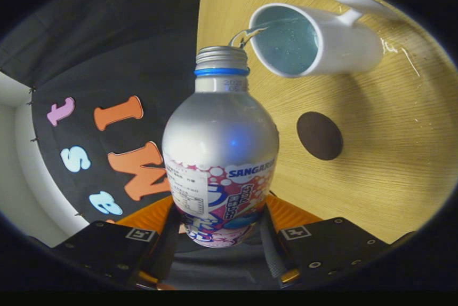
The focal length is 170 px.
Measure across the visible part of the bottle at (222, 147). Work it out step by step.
Real span ~ 6.0 cm
Opposite edges: (163, 135), (276, 158)
Span in the image = sqrt((276 - 163)**2 + (158 - 135)**2) = 115 px
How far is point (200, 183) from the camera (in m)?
0.081
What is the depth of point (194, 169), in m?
0.078
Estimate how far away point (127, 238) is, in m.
0.065
